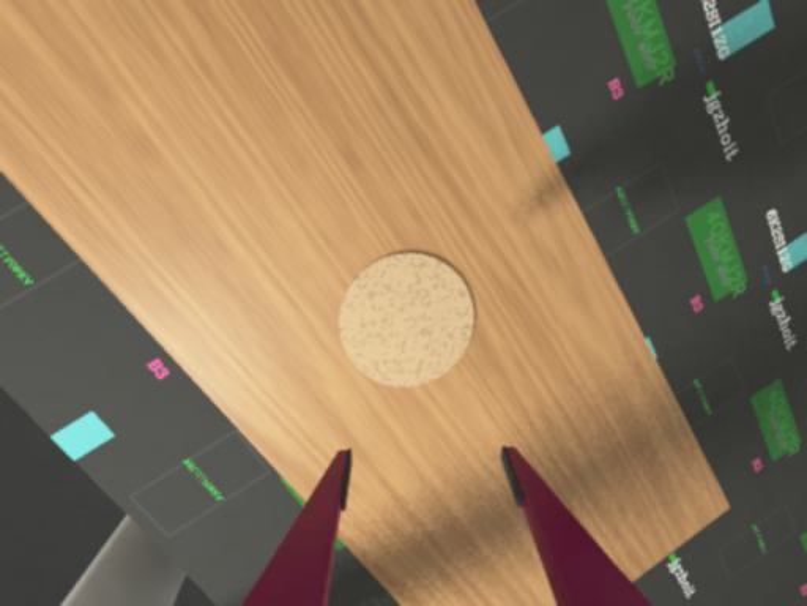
Prompt: In the tool frame, where vertically is the point at column 259, row 2 compared with the gripper's line of pointing?
Response: 18.8 centimetres up

Prompt: How big is the sideways gap from the hand to the coaster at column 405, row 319, and which way?
Response: 0.4 centimetres left

Prompt: Report the depth value at the coaster.
Response: About 28.3 centimetres

Prompt: How far does the TCP still need to travel forward to reach the level of the point at column 259, row 2?
Response: About 17.6 centimetres

Prompt: Which one is closer to the fingertips here, the point at column 546, row 411 or the point at column 806, row 381?
Response: The point at column 546, row 411

Prompt: Side offset from my fingertips to the point at column 259, row 2?
Response: 9.3 centimetres left

